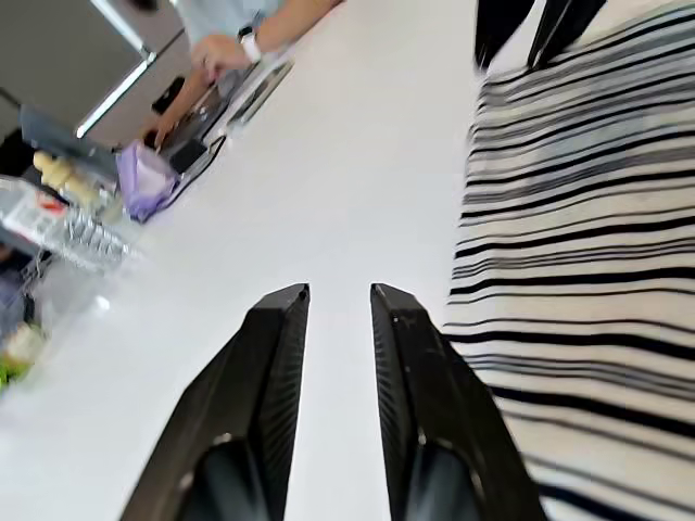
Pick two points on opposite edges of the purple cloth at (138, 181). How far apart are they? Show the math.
Actual size ≈ 11.2 cm
Opposite edges: (121, 196), (165, 160)
Size in pixels = √((165 - 121)² + (196 - 160)²) = 57 px
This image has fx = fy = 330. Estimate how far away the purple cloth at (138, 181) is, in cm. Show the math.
Depth = focal length × actual size / size in pixels = 330 × 11.2 / 57 = 64.8 cm
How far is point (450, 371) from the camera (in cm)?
6.2
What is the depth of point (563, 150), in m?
0.184
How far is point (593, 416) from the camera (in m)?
0.111
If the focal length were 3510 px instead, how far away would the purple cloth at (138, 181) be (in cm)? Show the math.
Depth = focal length × actual size / size in pixels = 3510 × 11.2 / 57 = 689.7 cm
